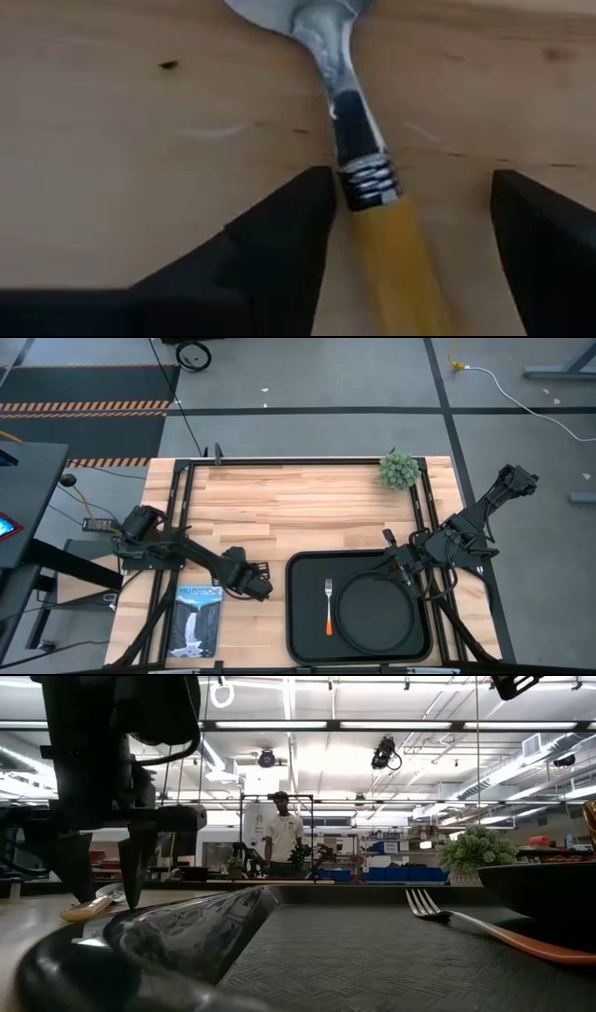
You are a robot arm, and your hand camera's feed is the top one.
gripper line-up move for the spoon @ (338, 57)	0.6 inches left; 1.2 inches up.
